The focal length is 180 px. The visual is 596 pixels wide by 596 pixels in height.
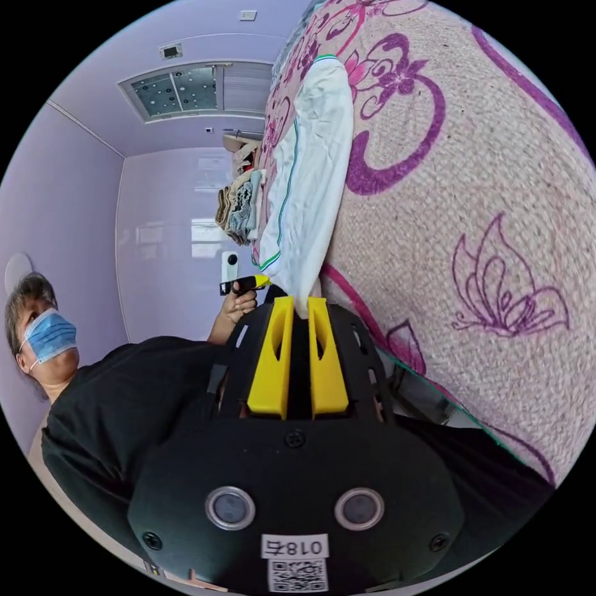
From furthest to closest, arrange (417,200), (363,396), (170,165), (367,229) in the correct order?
(170,165)
(367,229)
(417,200)
(363,396)

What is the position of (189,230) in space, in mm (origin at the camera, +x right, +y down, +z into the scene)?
(-1613, -1001, 2320)

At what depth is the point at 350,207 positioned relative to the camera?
0.518 feet

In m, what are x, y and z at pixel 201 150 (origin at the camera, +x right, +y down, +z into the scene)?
(-1.460, -2.237, 1.981)

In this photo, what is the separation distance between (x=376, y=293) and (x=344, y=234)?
0.07m

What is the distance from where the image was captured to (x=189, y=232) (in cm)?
232.1

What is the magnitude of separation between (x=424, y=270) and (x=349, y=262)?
0.09 metres

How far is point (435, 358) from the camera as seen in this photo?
10.0cm

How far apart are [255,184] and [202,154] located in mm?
2510

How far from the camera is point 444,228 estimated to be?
0.08 metres

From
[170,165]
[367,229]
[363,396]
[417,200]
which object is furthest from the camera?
[170,165]

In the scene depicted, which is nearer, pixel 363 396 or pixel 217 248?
pixel 363 396

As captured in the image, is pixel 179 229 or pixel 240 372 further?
pixel 179 229

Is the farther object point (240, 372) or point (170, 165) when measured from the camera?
point (170, 165)

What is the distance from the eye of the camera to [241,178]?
66.6 cm

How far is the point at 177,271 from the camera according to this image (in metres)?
2.40

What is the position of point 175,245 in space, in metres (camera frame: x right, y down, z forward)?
(-1.847, -0.788, 2.295)

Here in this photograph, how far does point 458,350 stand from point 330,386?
84mm

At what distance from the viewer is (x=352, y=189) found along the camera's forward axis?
15.1 cm

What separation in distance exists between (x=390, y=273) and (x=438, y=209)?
0.06 metres

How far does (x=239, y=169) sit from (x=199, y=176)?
69.8 centimetres

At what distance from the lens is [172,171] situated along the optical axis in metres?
1.94

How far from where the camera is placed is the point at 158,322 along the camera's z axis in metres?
2.46
